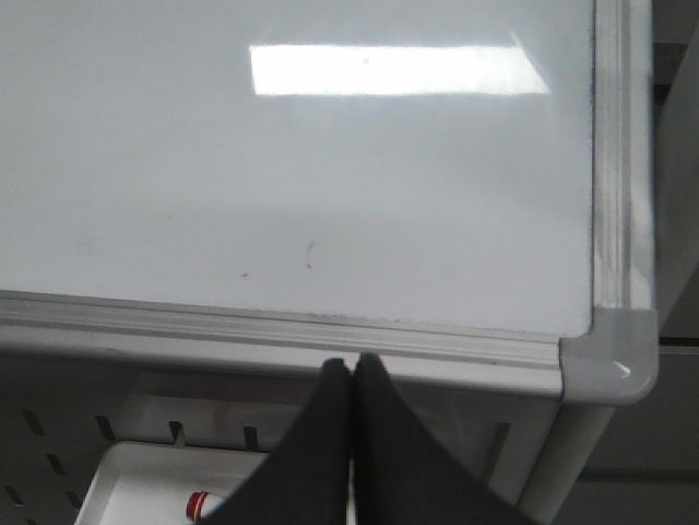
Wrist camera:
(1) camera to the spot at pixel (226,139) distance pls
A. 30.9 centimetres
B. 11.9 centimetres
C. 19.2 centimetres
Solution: C.
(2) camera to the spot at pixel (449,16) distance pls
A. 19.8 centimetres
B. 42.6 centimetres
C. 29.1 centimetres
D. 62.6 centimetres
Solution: A.
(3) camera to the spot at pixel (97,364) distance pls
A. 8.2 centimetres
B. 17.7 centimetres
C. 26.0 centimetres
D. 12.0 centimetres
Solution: B.
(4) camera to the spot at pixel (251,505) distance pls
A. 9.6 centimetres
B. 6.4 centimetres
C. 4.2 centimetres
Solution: B.
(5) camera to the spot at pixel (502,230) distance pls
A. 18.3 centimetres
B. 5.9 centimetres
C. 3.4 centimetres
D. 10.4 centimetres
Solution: A.
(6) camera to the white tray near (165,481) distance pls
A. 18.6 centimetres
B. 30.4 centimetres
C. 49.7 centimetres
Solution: B.
